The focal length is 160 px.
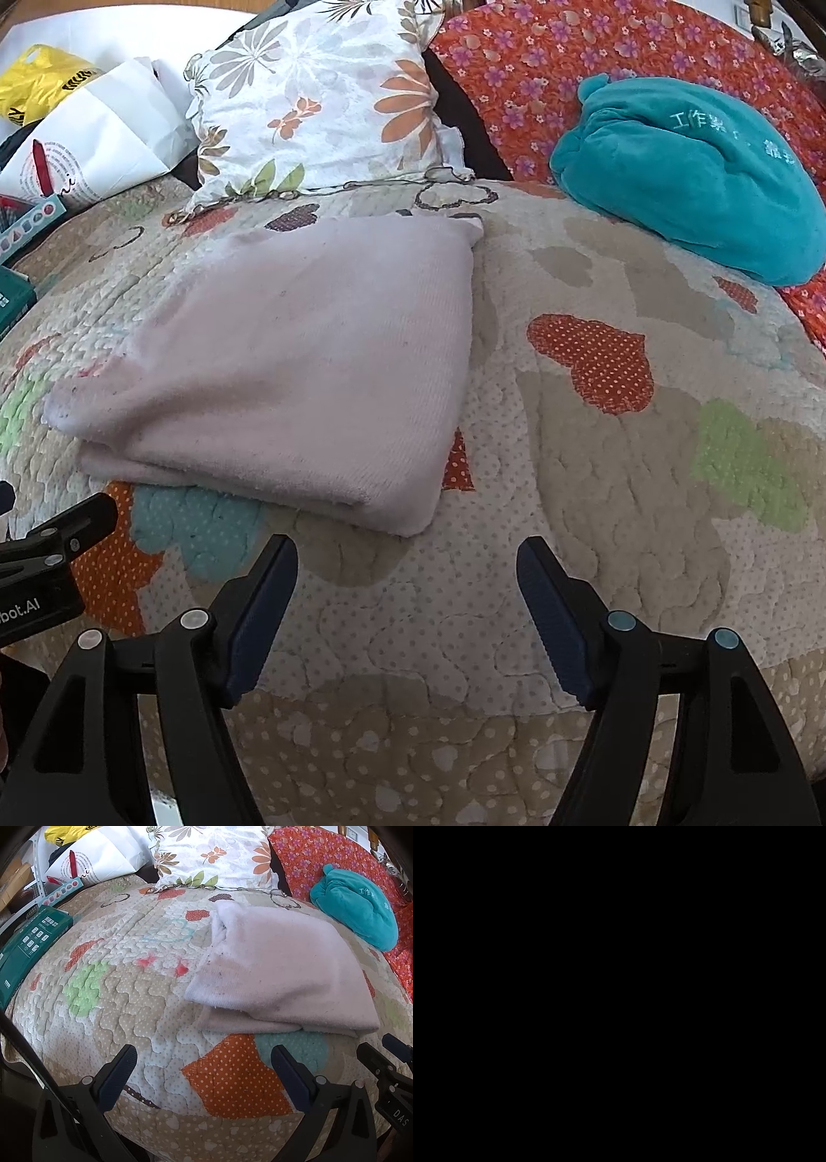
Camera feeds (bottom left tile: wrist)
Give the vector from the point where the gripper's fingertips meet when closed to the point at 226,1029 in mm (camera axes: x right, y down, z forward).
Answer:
(19, -9, 4)

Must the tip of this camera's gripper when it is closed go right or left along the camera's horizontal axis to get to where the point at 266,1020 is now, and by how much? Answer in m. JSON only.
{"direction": "right", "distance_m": 0.055}

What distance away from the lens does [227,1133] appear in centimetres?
10.0

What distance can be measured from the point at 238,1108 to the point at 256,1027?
74 mm

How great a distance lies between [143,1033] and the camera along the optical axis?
0.14m

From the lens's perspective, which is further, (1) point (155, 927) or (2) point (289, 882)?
(2) point (289, 882)

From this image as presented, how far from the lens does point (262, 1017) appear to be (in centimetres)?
12.9

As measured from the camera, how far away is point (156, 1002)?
0.537 feet

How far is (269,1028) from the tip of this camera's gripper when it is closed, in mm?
59

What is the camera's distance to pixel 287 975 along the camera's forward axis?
12.8 cm

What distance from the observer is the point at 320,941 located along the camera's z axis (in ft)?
0.51

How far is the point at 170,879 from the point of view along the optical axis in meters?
0.40

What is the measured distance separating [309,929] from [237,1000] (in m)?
0.16

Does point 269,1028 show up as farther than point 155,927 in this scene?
No

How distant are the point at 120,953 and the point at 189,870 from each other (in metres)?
0.39

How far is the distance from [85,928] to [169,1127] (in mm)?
443

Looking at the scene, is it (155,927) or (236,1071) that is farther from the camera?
(155,927)

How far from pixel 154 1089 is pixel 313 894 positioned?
2.255ft

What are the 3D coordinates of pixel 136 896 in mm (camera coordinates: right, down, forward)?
(-218, -335, 404)

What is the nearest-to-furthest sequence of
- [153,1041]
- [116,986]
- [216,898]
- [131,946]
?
[153,1041] → [116,986] → [131,946] → [216,898]

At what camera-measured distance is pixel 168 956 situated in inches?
8.40

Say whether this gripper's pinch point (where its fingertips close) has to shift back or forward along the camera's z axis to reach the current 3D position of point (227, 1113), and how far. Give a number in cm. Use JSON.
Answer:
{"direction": "back", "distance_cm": 2.3}

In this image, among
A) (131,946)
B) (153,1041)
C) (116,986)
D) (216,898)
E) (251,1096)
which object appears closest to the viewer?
(251,1096)

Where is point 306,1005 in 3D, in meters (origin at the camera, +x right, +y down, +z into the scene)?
(0.092, 0.006, 0.121)

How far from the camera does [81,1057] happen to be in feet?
0.42

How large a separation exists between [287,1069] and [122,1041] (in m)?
0.14

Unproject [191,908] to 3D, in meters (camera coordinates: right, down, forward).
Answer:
(-0.029, -0.212, 0.328)
